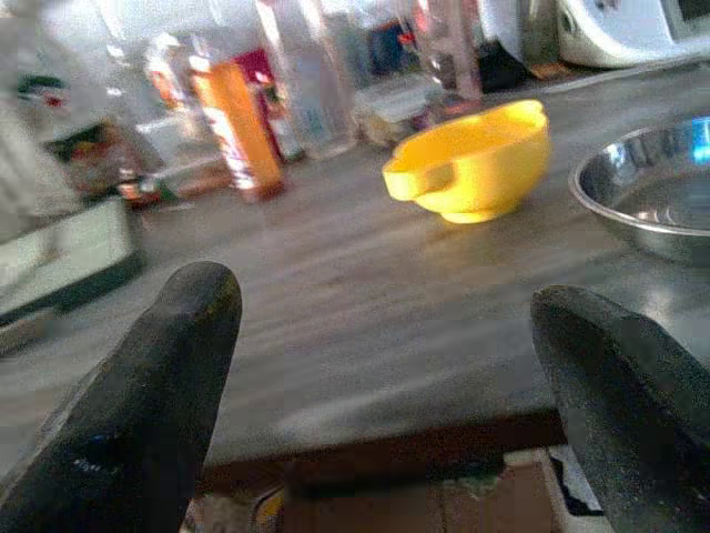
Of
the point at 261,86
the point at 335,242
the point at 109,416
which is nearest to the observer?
the point at 109,416

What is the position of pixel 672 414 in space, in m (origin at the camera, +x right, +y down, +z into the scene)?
(0.042, 0.020, 0.061)

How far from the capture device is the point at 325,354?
0.759 ft

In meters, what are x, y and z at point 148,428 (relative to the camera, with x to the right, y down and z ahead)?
(-0.029, 0.022, 0.060)

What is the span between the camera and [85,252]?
45.9cm

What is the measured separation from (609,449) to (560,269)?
7.03 inches

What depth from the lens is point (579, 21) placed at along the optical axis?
0.521 m

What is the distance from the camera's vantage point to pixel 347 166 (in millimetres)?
554

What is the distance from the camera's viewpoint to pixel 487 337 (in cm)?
20.8

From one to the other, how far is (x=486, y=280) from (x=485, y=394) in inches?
3.30

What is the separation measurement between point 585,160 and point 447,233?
9.7 cm

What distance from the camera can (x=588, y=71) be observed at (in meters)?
0.576

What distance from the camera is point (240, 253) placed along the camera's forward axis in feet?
1.291

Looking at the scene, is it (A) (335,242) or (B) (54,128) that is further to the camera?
(B) (54,128)

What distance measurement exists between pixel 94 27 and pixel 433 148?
61.7 cm

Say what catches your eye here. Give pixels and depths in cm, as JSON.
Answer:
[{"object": "bowl", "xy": [476, 163], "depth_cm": 26.0}]

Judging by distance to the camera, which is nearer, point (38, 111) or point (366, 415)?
point (366, 415)

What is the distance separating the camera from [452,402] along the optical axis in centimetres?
18.3
